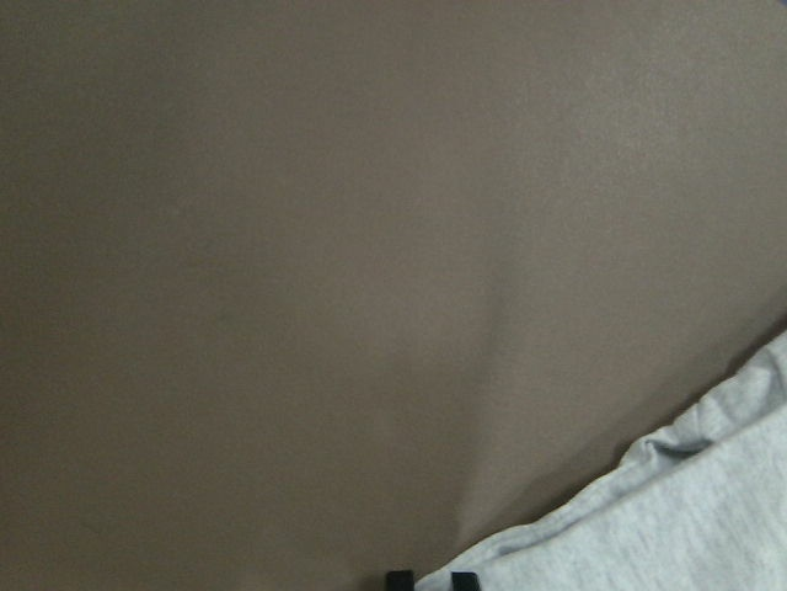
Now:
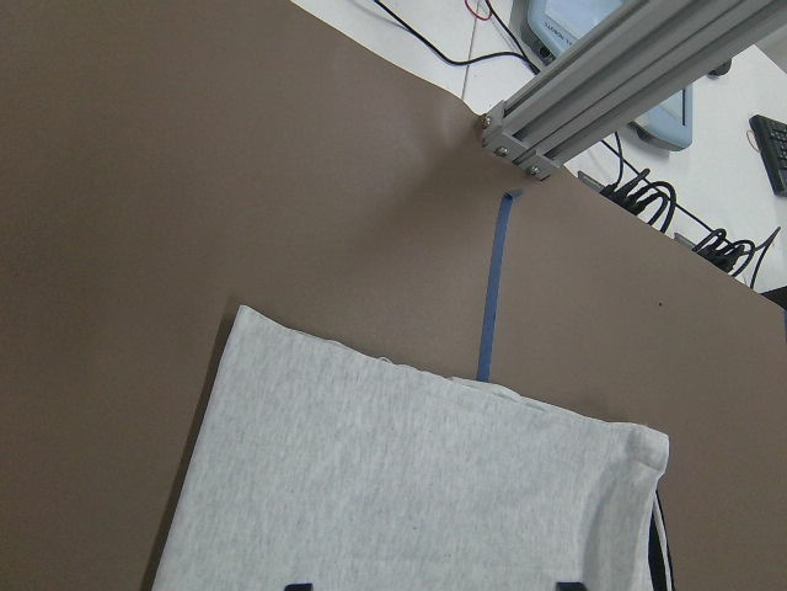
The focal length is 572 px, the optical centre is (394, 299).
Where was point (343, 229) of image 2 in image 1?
out of view
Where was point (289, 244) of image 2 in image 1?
out of view
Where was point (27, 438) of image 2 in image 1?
out of view
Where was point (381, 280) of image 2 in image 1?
out of view
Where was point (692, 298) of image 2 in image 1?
out of view
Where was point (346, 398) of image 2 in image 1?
out of view
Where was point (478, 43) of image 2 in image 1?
out of view
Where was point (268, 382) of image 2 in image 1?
out of view
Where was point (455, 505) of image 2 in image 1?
out of view
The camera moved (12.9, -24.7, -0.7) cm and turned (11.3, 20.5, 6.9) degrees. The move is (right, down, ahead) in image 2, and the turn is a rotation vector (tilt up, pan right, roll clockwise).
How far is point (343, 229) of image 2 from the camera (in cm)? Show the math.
In image 1: out of view, so can't triangulate
Depth by eye ≈ 36.6 cm
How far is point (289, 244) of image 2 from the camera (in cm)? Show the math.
In image 1: out of view, so can't triangulate
Depth by eye ≈ 34.2 cm
